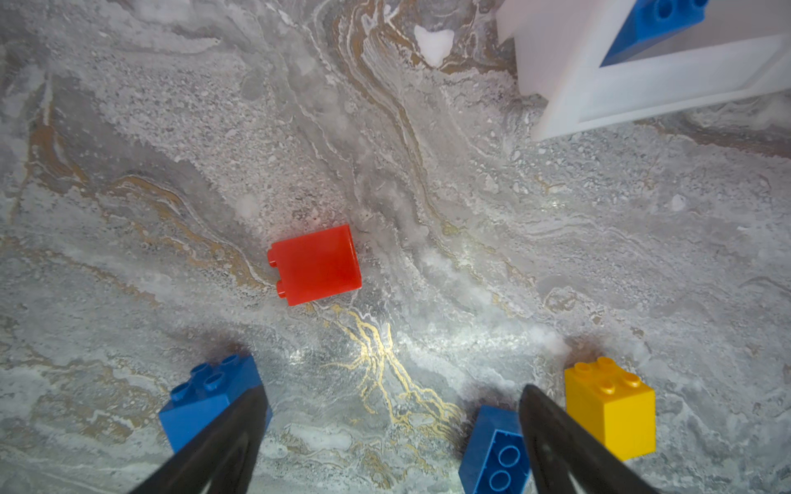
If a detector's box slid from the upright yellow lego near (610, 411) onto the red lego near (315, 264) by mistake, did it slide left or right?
Left.
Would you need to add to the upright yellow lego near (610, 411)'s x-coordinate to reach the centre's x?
No.
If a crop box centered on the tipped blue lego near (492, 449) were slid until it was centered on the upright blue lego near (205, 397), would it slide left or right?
Left.
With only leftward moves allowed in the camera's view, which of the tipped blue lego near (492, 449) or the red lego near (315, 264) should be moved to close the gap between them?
The tipped blue lego.
